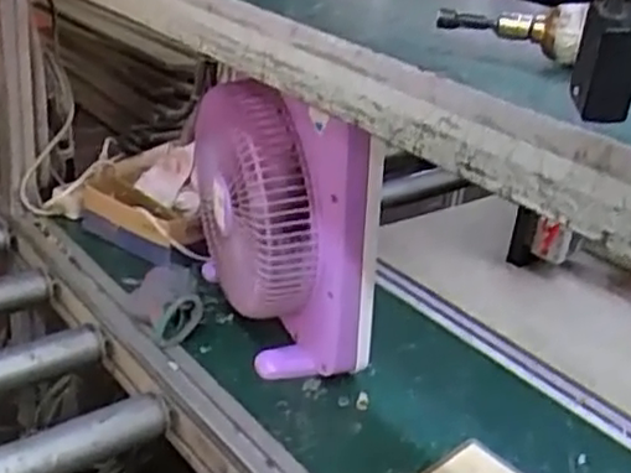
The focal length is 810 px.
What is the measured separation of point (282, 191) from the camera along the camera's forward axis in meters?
0.79

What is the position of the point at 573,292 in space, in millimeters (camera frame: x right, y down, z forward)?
(365, 80, 1155)

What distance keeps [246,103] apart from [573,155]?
44.6 cm

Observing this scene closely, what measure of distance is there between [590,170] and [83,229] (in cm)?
82.3

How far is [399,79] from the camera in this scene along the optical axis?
551 mm

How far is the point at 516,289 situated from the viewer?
1.18 m

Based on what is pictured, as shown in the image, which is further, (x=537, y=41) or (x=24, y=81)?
(x=24, y=81)

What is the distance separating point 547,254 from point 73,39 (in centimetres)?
104.4

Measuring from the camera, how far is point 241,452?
791mm

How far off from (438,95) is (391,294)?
1.694 ft

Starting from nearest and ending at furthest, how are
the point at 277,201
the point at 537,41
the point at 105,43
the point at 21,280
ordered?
the point at 537,41 → the point at 277,201 → the point at 21,280 → the point at 105,43

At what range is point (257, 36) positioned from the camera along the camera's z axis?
2.215 feet

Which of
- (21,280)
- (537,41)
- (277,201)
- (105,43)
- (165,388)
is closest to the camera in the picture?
(537,41)

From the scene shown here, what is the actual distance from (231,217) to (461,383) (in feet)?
1.07

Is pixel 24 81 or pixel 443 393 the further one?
pixel 24 81

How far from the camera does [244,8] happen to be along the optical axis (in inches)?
26.29

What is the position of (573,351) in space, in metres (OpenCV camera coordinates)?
(0.350, 0.156, 1.108)

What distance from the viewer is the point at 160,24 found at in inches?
31.40

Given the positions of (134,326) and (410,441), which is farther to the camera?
(134,326)

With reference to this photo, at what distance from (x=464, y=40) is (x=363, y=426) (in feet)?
1.33

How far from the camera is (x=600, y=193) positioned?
451mm

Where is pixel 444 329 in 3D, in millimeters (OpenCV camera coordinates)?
(160, 116, 1006)

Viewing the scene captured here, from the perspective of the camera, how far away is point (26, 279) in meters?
1.03
